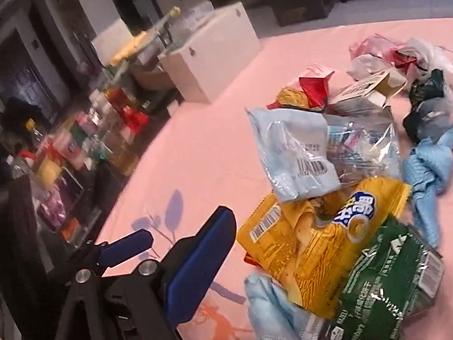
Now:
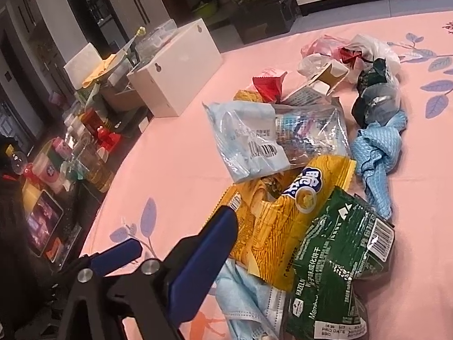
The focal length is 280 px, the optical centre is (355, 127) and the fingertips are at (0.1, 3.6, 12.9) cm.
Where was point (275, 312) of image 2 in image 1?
[311, 335]
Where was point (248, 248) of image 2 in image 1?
[289, 270]
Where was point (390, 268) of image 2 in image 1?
[435, 301]
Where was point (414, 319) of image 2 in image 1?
out of view
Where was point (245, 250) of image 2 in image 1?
[285, 272]
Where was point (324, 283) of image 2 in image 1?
[371, 318]
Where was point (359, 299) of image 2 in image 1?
[402, 333]
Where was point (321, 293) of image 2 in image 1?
[365, 327]
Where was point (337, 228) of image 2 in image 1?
[389, 261]
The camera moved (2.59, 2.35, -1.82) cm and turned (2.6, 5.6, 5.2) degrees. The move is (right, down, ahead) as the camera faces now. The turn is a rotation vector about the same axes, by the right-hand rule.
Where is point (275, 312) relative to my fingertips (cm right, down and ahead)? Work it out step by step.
Match in image 1: (311, 335)
Lens distortion: too large to triangulate
Depth by eye ≈ 16.6 cm
Right of the camera ≈ -5.9 cm
Down from the camera ≈ 13.6 cm
Offset = (right, down, depth) − fingertips = (-5.9, 13.6, 16.6) − (0.1, 3.6, 12.9) = (-6.0, 10.0, 3.7) cm
Between the fingers? no
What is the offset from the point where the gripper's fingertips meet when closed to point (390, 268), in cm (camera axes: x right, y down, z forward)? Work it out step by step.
Match in image 1: (435, 301)
Lens distortion: too large to triangulate
Depth by eye ≈ 20.4 cm
Right of the camera ≈ 2.8 cm
Down from the camera ≈ 11.4 cm
Offset = (right, down, depth) − fingertips = (2.8, 11.4, 20.4) − (0.1, 3.6, 12.9) = (2.7, 7.8, 7.5) cm
Between the fingers? no
